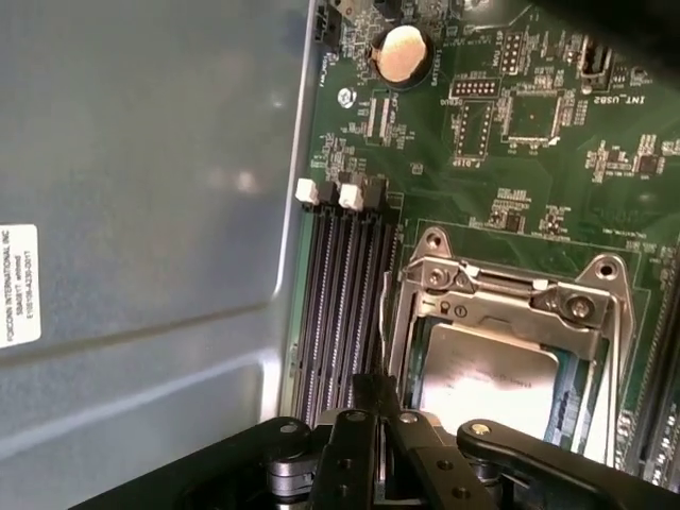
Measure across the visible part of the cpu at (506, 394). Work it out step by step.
True size ≈ 4.3 cm
Opposite edges: (422, 372), (552, 406)
Size in pixels = √((552 - 422)² + (406 - 372)²) = 134 px
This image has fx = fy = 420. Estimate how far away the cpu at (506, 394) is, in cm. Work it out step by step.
Depth = focal length × true size / size in pixels = 420 × 4.3 / 134 = 13.5 cm
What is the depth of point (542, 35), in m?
0.133
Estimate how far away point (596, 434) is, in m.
0.131
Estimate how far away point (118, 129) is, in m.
0.115
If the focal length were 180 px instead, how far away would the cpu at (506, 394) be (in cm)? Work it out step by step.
Depth = focal length × true size / size in pixels = 180 × 4.3 / 134 = 5.8 cm
